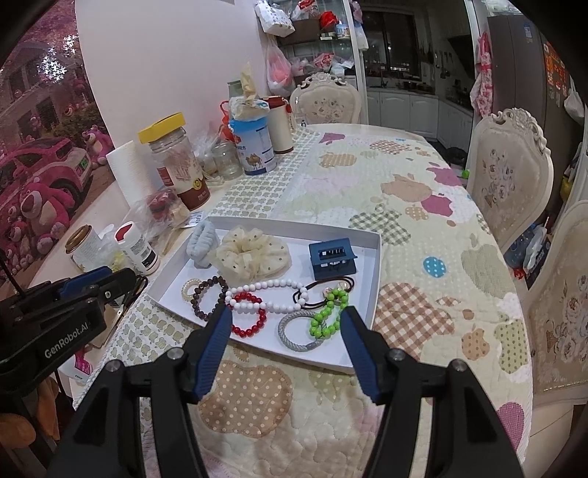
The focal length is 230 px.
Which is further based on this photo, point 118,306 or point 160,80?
point 160,80

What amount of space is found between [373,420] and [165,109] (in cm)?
84.9

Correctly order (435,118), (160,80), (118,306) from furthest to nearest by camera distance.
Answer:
(435,118) > (160,80) > (118,306)

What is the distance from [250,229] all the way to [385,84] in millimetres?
3565

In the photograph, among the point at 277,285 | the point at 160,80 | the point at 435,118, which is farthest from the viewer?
the point at 435,118

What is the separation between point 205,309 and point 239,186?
1.212ft

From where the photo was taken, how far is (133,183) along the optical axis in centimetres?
44.0

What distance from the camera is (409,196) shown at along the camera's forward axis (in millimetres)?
425

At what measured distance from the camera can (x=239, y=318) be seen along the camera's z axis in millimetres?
298

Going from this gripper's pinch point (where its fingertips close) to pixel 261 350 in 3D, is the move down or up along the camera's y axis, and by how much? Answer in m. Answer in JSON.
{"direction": "down", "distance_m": 0.088}

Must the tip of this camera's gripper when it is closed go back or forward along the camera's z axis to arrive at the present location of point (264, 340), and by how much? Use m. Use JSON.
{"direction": "forward", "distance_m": 0.140}

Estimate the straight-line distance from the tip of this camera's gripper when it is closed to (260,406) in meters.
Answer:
0.17

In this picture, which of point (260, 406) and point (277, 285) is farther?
point (277, 285)

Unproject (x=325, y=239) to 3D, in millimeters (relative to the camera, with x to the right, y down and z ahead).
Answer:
(70, -21, 368)

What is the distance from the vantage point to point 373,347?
0.08 meters

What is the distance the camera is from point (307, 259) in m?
0.35

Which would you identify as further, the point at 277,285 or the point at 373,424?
the point at 277,285

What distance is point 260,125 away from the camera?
0.52 metres

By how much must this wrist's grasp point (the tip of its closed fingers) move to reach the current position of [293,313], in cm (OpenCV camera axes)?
(1.1, 4.3, 15.5)

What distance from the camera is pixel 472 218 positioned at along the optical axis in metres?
0.34

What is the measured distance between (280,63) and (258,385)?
1.62 metres

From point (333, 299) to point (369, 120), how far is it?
3250 millimetres

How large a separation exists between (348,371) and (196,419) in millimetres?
194

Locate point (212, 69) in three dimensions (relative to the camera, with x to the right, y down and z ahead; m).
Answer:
(-0.293, -0.752, 0.666)

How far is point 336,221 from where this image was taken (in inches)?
16.04

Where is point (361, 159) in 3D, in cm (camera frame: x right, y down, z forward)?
(22.3, -26.2, 57.7)

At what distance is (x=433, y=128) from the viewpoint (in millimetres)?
2317
